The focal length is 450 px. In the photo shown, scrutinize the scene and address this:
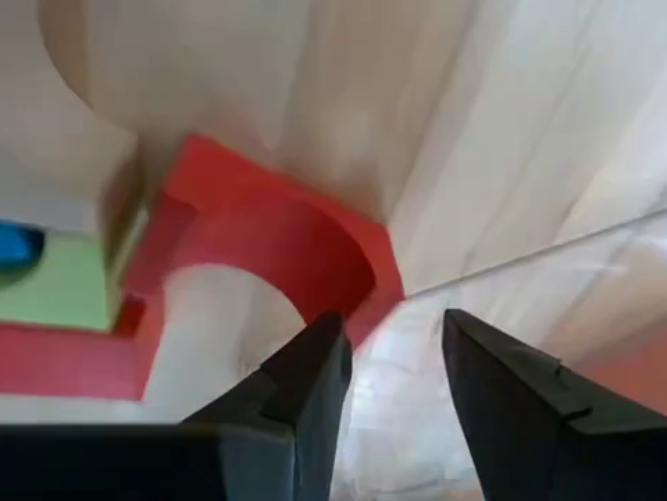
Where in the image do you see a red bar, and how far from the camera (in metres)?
(14, 354), 0.119 metres

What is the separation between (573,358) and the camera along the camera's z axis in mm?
180

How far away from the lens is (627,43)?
0.337ft

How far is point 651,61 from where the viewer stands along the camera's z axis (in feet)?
0.347

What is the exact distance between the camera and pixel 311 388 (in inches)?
2.69

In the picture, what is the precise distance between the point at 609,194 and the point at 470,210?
1.66 inches

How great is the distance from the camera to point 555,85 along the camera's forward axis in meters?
0.109

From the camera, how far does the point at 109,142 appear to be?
4.20 inches

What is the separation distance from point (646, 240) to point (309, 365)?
0.418 feet

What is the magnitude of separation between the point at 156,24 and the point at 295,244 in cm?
6.1

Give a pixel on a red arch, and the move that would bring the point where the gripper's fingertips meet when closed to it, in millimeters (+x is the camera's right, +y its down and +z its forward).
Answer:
(268, 228), offset (-33, -26, 16)

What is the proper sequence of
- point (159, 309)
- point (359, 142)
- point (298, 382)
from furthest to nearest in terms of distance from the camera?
point (159, 309) > point (359, 142) > point (298, 382)

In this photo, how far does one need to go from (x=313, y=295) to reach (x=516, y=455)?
7.3 cm

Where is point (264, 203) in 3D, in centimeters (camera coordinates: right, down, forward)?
(-1.8, -1.2, 11.7)

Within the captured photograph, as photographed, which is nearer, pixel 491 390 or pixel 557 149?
pixel 491 390

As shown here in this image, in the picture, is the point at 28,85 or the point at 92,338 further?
the point at 92,338

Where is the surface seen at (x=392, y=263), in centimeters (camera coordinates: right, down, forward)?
(1.6, 0.4, 12.3)

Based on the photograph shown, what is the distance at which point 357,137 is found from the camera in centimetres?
11.5

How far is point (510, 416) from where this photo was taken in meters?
0.070

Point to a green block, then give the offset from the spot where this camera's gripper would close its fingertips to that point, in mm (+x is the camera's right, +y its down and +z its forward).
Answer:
(31,284), offset (-87, -12, 0)
